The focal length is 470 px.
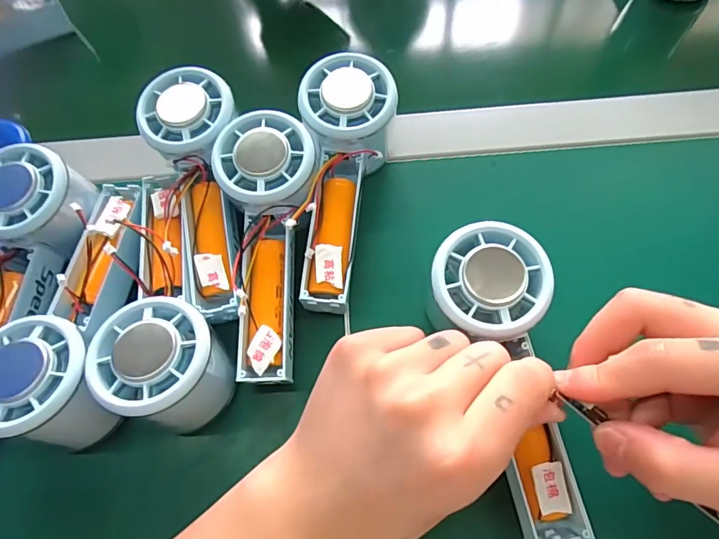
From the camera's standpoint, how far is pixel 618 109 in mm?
352

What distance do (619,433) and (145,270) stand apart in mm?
249

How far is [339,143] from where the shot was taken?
27.9cm

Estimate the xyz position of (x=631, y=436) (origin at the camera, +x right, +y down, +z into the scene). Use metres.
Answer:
(0.105, 0.065, 0.180)

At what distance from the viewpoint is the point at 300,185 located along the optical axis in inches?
10.32

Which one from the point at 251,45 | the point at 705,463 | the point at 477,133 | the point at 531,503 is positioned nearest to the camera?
the point at 705,463

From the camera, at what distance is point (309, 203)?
10.33 inches

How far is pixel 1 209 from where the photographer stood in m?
0.258

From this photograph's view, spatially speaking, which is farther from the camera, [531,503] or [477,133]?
[477,133]

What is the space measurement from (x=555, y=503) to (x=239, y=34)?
0.949 m

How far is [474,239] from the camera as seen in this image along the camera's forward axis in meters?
0.235

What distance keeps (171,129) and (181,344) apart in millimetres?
134

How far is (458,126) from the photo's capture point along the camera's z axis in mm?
342

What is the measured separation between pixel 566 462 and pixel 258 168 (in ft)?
0.704

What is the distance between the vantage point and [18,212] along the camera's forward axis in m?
0.258

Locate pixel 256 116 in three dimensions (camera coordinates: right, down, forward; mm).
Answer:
(-59, -88, 269)

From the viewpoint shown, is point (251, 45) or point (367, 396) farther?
point (251, 45)

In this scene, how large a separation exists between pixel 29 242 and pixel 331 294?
0.572 ft

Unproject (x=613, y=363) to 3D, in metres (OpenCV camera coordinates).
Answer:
(0.102, 0.038, 0.187)

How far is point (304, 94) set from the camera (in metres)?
0.275

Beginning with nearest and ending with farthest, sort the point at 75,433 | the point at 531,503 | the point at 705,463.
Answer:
the point at 705,463, the point at 531,503, the point at 75,433

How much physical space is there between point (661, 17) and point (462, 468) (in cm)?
44.1

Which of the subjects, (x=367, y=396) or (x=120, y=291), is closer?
(x=367, y=396)
